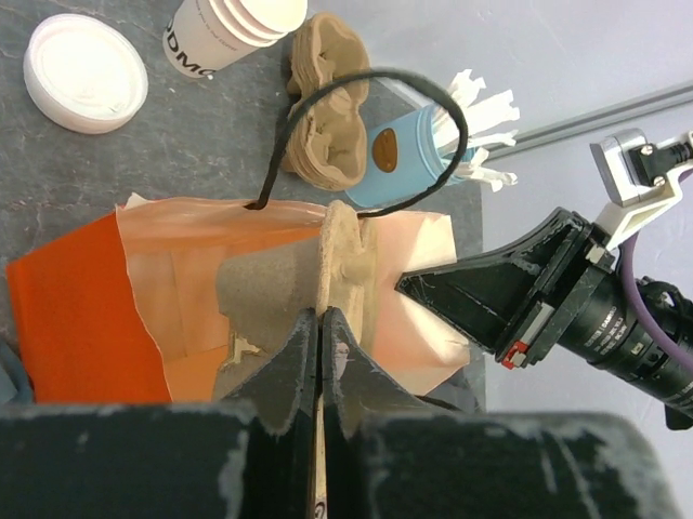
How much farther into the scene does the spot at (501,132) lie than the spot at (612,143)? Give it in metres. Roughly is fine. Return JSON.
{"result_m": 0.69}
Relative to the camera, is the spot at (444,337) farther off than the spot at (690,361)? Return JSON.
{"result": true}
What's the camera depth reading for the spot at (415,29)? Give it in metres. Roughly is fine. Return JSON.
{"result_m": 0.70}
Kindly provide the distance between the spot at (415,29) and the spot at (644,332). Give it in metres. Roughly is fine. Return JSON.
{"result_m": 0.58}
